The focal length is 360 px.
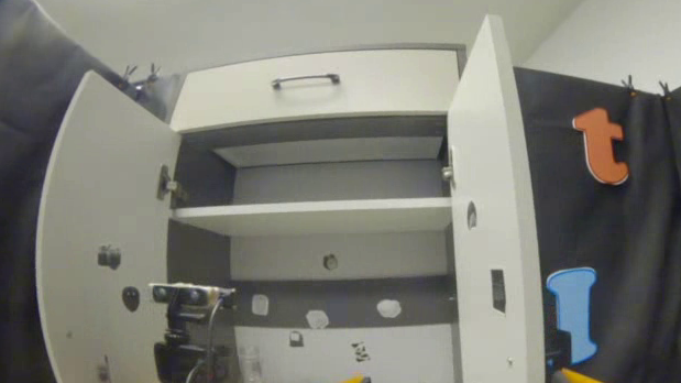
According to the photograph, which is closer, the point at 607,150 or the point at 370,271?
the point at 370,271

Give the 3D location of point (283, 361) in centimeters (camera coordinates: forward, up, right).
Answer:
(72.1, -42.4, -15.8)

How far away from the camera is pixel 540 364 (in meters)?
0.19

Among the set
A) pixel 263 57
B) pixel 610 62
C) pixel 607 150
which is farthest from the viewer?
pixel 610 62

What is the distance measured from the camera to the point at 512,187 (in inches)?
9.57

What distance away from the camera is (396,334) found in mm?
708

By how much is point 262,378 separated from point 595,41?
91.59 inches

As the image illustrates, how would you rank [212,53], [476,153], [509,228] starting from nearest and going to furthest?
[509,228] < [476,153] < [212,53]

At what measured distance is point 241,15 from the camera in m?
2.06

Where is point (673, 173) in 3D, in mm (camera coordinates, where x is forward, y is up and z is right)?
(776, 113, 1069)

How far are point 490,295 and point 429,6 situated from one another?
91.35 inches

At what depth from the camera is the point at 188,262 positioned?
61.2cm

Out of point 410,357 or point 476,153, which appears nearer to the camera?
point 476,153

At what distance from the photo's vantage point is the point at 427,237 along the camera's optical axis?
753mm

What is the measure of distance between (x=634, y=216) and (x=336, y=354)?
3.120 feet

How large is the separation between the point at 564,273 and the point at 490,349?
63.6cm

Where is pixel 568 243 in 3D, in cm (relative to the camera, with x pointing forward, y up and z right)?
(77.7, -15.0, 59.4)

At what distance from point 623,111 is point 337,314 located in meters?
1.16

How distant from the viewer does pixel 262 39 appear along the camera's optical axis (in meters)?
2.33

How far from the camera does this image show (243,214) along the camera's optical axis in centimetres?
55.5

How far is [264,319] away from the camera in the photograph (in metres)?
0.75

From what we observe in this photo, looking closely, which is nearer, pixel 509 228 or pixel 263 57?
pixel 509 228

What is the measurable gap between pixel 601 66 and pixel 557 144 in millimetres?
1104
